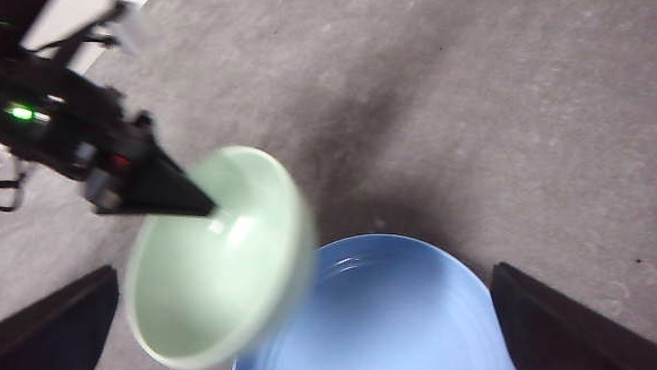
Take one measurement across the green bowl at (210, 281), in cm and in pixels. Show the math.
Real size ~ 13.1 cm
Opposite edges: (139, 342), (294, 186)
Size in the image = sqrt((294 - 139)**2 + (342 - 186)**2) = 220 px
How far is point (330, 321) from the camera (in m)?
0.386
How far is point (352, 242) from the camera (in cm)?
39.7
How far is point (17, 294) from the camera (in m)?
0.583
